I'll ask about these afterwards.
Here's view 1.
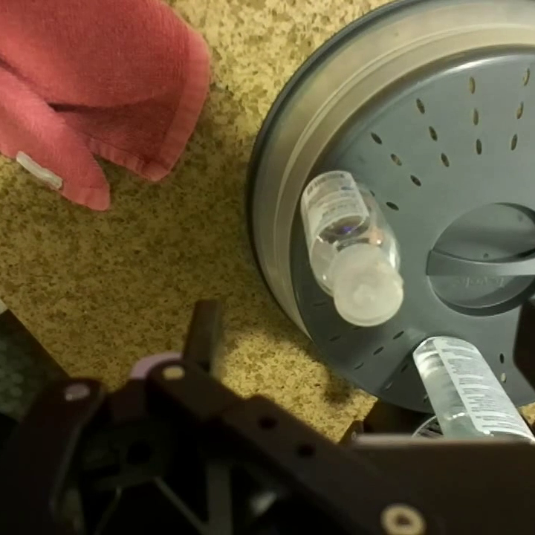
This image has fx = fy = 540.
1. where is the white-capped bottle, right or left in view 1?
Right
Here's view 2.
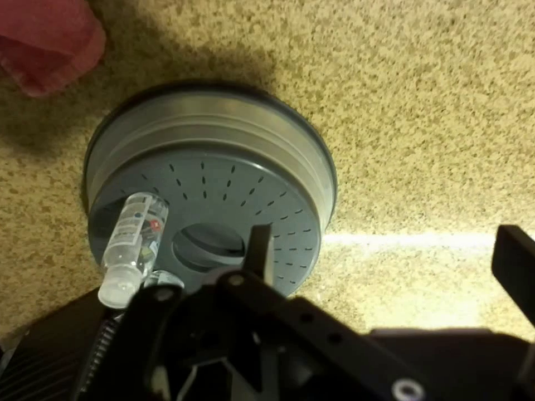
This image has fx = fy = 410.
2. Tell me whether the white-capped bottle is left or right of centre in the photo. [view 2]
Left
